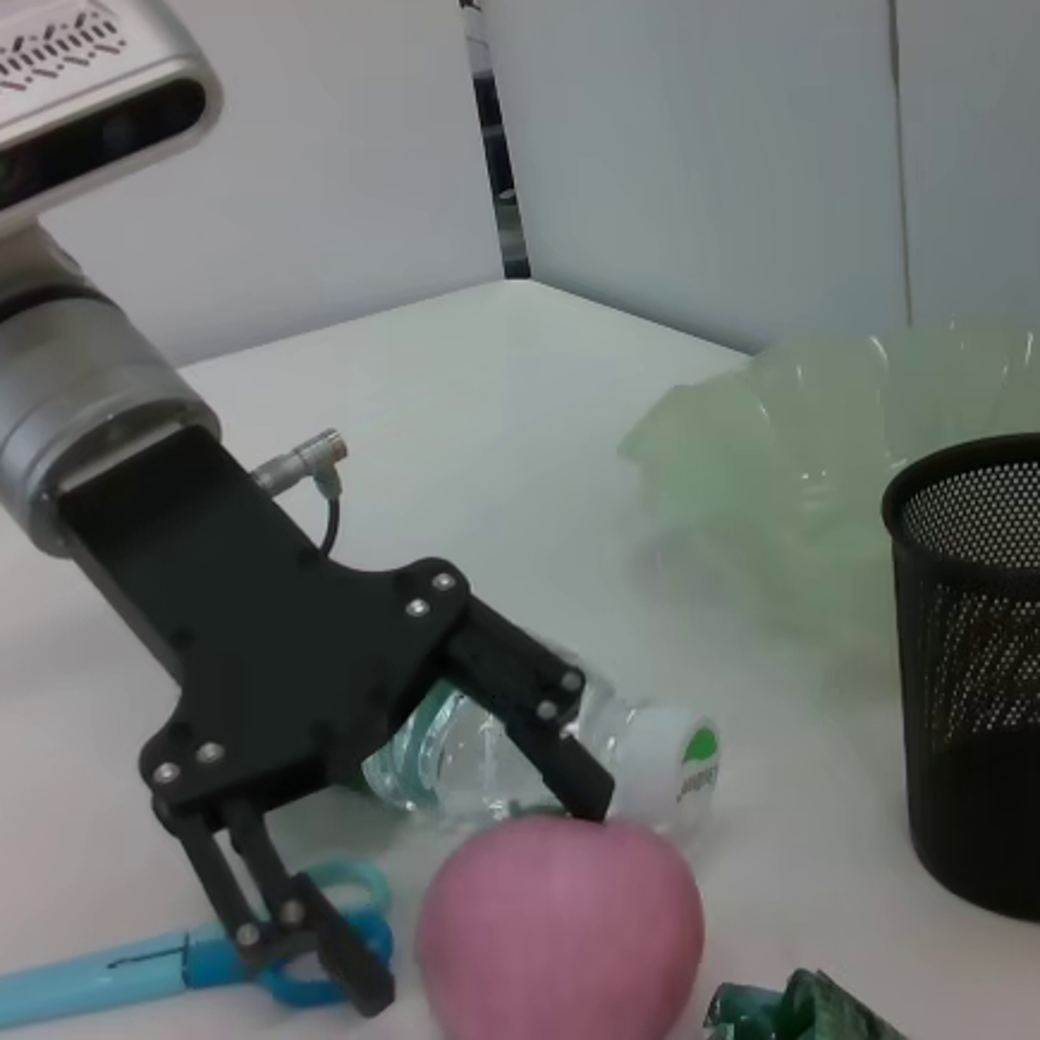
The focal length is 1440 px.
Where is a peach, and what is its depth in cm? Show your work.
Pixel: (558, 919)
Endpoints: (419, 928), (704, 928)
Apparent span = 704 − 419 = 285 px
True span ≈ 6.8 cm
Depth = focal length × true span ÷ apparent span = 1440 × 6.8 ÷ 285 = 34.4 cm
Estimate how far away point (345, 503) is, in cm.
68.4
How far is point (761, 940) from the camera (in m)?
0.386
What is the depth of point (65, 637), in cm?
59.1
